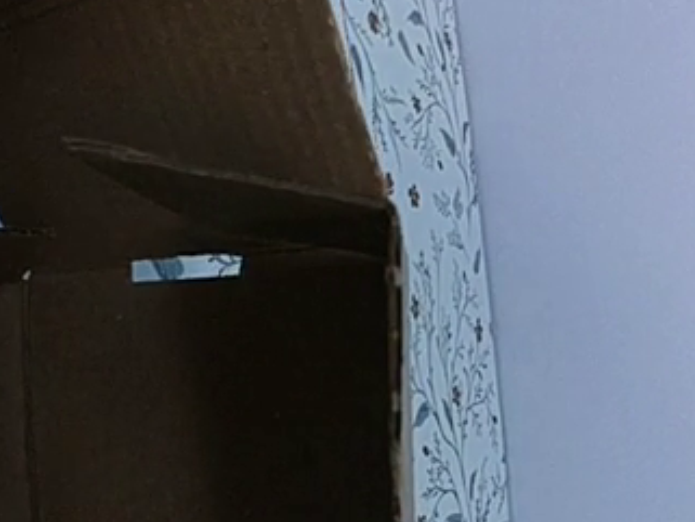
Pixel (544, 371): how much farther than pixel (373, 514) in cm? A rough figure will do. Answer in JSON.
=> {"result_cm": 47}
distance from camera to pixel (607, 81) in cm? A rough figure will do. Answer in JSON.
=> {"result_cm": 56}
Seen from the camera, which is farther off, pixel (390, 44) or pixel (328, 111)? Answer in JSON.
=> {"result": "pixel (390, 44)"}
